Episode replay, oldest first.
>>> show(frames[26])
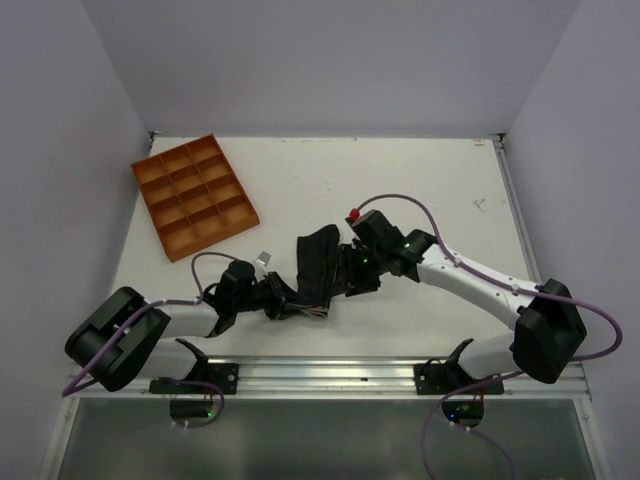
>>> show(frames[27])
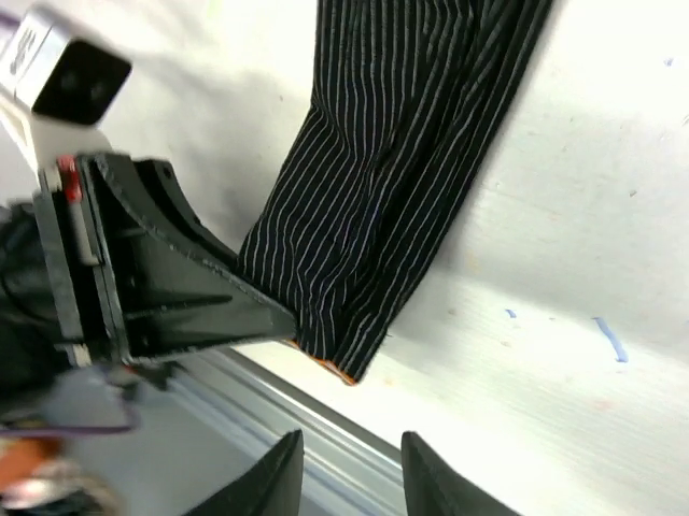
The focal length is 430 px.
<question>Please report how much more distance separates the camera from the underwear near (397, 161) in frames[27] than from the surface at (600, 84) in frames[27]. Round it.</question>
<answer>4 centimeters.</answer>
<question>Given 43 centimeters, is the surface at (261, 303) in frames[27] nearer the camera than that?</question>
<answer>Yes.</answer>
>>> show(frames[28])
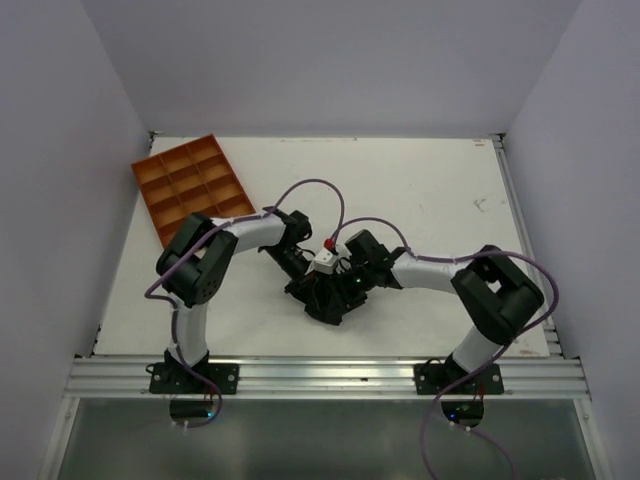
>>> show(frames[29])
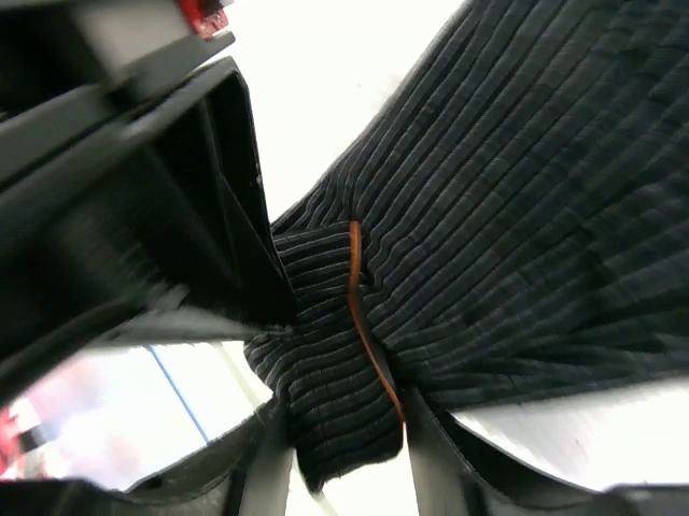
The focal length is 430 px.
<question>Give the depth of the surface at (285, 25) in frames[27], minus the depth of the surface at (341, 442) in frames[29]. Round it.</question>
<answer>10 centimeters.</answer>
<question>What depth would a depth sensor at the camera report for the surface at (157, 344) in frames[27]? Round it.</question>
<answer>20 centimeters.</answer>
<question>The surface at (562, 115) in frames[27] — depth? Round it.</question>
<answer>17 centimeters.</answer>
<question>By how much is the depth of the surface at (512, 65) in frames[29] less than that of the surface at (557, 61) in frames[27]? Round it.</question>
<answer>6 centimeters.</answer>
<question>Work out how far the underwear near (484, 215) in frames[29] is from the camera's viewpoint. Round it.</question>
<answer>11 centimeters.</answer>
